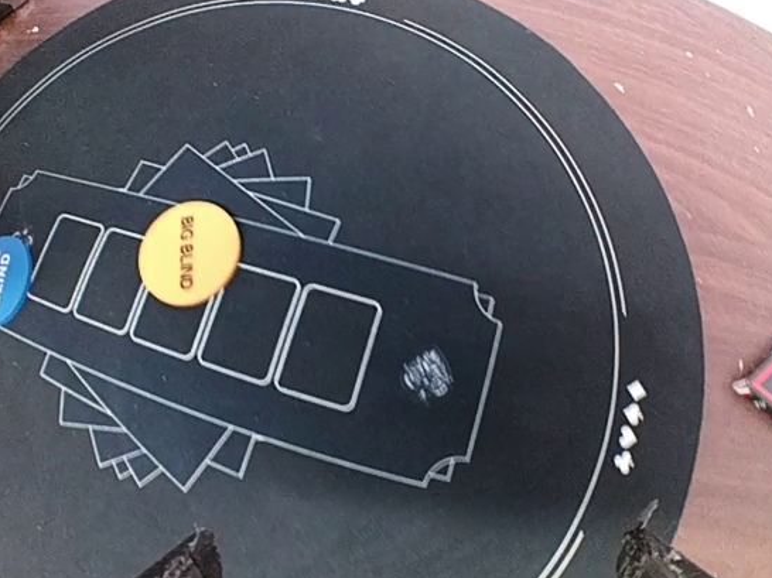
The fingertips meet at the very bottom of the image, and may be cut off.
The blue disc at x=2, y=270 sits 0.24 m from the gripper's fingertips.
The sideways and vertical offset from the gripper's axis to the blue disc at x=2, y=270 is 0.21 m to the left and 0.03 m up.
